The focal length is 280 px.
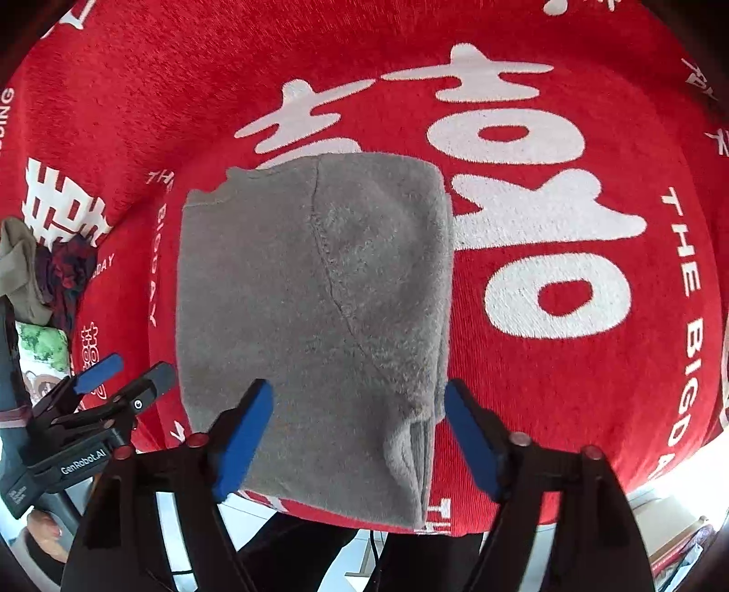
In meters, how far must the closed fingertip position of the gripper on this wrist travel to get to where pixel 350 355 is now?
0.035

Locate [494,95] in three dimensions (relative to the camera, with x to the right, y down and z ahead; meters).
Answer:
(0.121, -0.192, 0.176)

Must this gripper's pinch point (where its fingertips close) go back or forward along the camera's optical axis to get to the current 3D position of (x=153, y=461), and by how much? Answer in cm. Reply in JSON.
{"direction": "back", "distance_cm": 6.7}

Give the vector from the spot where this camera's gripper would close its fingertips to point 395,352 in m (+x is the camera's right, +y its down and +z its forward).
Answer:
(0.019, -0.012, 0.025)

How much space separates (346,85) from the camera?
0.229 m

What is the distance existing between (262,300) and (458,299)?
13.3cm

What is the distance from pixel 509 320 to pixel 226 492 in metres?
0.182

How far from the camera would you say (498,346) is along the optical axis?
17.1 cm

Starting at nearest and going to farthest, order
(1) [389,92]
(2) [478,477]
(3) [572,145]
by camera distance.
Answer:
(2) [478,477], (3) [572,145], (1) [389,92]

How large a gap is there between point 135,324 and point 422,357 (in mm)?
462

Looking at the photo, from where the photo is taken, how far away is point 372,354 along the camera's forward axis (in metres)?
0.158

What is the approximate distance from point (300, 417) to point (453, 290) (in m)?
0.133

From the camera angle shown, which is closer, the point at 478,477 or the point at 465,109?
the point at 478,477

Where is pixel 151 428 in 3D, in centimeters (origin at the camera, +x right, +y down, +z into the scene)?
(-33.9, 19.5, 33.0)

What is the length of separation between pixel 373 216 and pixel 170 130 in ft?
1.014

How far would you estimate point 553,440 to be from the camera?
15.4 centimetres

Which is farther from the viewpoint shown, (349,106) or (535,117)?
(349,106)

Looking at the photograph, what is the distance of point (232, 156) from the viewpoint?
277mm

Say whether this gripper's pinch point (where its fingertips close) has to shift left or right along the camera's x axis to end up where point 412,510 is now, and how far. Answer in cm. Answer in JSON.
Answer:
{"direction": "right", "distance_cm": 3.3}

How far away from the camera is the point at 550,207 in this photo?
159 millimetres

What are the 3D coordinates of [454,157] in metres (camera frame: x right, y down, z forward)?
(0.073, -0.117, 0.186)

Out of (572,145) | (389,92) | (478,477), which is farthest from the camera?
(389,92)

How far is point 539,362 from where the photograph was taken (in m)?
0.161

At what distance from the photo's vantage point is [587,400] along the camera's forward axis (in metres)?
0.146

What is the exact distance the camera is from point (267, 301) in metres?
0.182

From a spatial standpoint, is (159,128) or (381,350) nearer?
(381,350)

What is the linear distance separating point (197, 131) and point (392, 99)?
0.820 feet
